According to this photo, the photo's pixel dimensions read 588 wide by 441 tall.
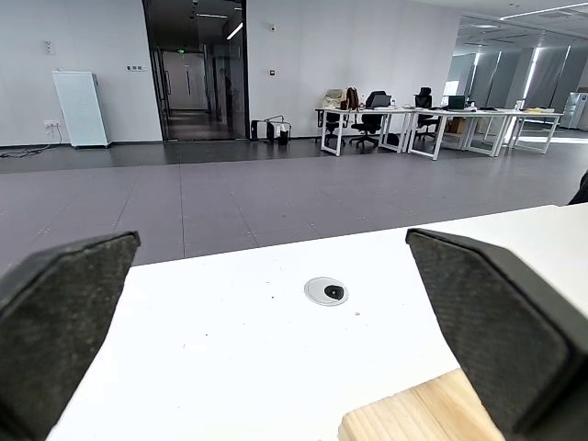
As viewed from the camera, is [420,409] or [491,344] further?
[420,409]

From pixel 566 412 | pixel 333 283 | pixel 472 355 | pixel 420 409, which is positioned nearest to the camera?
pixel 566 412

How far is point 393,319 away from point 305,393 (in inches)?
6.17

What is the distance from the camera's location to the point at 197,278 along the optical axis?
16.52 inches

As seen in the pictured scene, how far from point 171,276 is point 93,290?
379 mm

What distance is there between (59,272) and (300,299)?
0.340 meters

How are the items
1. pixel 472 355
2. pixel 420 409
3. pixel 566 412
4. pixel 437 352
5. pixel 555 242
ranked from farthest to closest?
1. pixel 555 242
2. pixel 437 352
3. pixel 420 409
4. pixel 472 355
5. pixel 566 412

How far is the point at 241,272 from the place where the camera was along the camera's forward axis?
0.440 m

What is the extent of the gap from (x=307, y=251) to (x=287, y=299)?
0.146m

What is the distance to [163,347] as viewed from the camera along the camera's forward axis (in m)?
0.301

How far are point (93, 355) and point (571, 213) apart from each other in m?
1.069

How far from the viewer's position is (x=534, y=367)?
50mm

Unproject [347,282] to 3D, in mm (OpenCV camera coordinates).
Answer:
(86, 77, 425)

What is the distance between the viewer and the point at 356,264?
476mm

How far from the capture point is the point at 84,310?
2.77 inches

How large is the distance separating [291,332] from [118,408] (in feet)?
0.577

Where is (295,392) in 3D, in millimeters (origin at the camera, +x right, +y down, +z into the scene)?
(3, 149, 258)

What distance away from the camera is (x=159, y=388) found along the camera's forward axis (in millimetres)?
258

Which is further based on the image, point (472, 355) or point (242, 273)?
point (242, 273)

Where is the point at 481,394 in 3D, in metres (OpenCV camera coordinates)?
(0.044, 0.038, 0.064)

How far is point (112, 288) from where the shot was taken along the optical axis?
0.266 ft

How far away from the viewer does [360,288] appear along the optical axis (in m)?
0.414

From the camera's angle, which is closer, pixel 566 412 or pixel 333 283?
pixel 566 412
